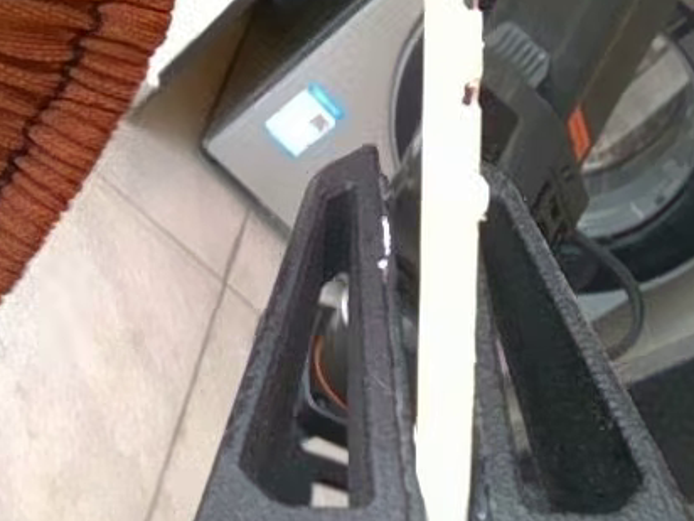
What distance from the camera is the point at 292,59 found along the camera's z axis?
1.499 m

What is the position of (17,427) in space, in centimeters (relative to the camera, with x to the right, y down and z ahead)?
(-32.5, 16.3, 106.5)

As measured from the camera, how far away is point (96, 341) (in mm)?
1222

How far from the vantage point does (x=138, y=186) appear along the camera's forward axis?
146.0 centimetres

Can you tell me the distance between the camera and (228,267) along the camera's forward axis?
4.956 feet

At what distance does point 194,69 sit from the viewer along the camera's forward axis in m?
1.716

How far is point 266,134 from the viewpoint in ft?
5.103

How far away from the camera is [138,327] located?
1290 millimetres

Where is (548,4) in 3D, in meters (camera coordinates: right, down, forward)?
(0.082, -0.106, 0.454)

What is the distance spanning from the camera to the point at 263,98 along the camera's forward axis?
1.525m

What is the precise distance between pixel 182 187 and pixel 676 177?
2.230ft

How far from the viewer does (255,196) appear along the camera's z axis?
1680 mm

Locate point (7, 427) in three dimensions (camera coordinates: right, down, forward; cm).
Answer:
(-33.3, 16.2, 105.8)
